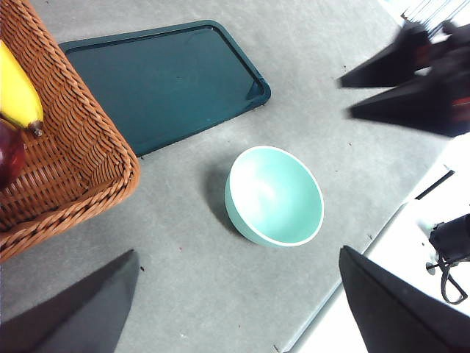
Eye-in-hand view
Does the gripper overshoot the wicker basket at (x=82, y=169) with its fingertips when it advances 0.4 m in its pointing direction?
yes
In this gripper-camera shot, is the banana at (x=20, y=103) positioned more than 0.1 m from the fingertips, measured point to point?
yes
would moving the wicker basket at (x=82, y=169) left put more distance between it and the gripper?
yes
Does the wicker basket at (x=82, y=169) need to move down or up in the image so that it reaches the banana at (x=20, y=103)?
up
